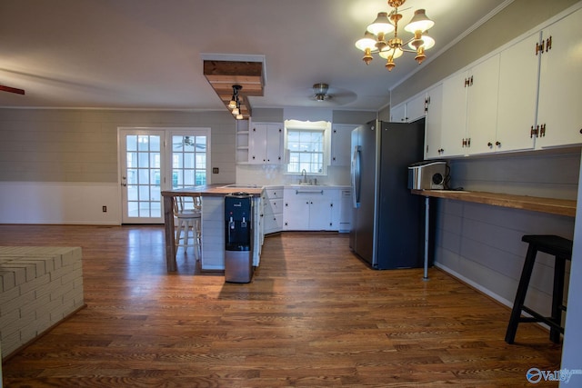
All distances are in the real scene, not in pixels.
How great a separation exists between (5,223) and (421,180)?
774 cm

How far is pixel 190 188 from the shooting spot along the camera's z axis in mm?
3418

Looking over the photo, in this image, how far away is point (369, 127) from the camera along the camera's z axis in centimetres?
321

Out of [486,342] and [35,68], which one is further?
[35,68]

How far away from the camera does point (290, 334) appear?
1.83 m

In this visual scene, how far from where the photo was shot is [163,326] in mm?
1915

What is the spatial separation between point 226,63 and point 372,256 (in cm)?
289

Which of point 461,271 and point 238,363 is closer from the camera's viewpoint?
point 238,363

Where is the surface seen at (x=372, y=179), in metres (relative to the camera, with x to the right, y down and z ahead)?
(1.00, -0.18, 3.17)

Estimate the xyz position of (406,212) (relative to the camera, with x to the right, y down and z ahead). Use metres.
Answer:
(1.40, 0.22, 3.11)

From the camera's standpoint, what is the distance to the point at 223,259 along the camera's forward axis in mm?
2982

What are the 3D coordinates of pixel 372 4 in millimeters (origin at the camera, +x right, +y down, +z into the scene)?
(653, -1517, 2070)

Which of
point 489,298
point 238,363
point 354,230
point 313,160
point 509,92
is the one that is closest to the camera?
point 238,363

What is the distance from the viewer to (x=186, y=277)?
282 cm

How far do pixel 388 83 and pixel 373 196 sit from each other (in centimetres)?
182

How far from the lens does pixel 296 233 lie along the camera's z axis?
197 inches

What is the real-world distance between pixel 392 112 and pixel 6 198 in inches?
300

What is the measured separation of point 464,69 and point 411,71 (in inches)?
39.5

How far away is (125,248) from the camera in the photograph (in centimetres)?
384

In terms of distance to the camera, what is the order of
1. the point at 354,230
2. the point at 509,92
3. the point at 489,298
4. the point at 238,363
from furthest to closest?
1. the point at 354,230
2. the point at 489,298
3. the point at 509,92
4. the point at 238,363

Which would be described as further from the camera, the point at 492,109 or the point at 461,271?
the point at 461,271

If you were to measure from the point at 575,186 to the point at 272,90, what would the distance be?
371 cm

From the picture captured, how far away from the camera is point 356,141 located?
359 cm
